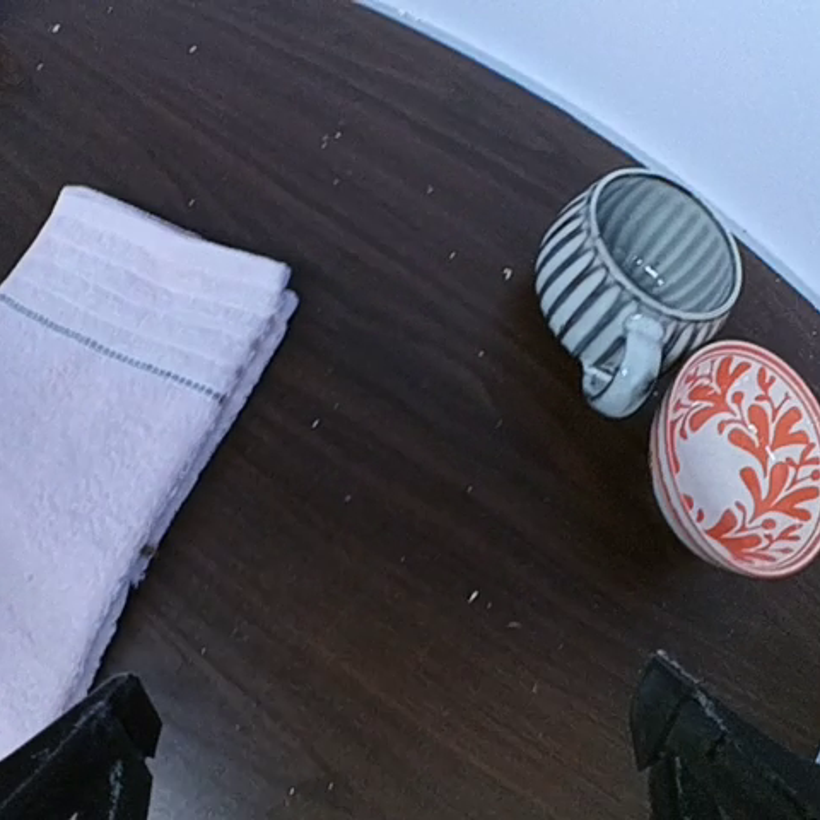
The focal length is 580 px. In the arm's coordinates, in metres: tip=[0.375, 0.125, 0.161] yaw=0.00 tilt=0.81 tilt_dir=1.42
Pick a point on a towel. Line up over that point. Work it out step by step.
Towel: at (40, 460)
Going straight down, the gripper lands at: (346, 666)
Gap right in the image ~ -0.146 m
Gap up in the image ~ 0.086 m
Image right, in the arm's axes = (cos(yaw), sin(yaw)) = (cos(0.00), sin(0.00)) = (1.000, 0.000)
Image up, in the arm's axes = (-sin(yaw), cos(yaw)) = (0.000, 1.000)
Move = gap right * image right + gap up * image up = -0.146 * (1.000, 0.000) + 0.086 * (0.000, 1.000) = (-0.146, 0.086) m
Target = tip + move = (0.375, 0.125) + (-0.146, 0.086) = (0.229, 0.211) m
Length of the move = sqrt((-0.146)**2 + 0.086**2) = 0.169 m
Already lined up (within 0.02 m)? 0.169 >= 0.02, so no
